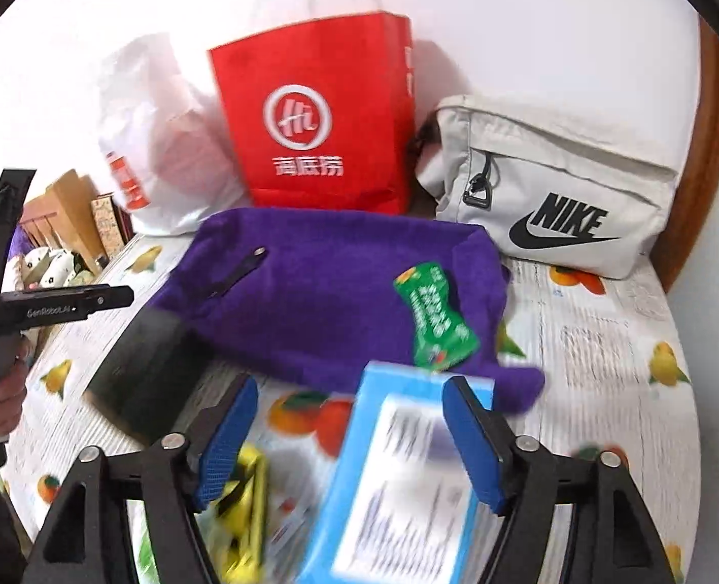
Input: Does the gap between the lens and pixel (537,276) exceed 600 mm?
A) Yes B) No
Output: B
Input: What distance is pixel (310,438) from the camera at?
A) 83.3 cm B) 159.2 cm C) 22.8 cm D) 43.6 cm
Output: C
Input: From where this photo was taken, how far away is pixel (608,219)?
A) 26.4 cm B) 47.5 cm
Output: A
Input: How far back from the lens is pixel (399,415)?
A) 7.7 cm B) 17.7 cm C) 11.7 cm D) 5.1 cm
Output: B
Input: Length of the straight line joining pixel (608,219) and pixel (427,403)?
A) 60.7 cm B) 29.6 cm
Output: B
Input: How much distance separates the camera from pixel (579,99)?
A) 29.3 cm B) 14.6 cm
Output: A
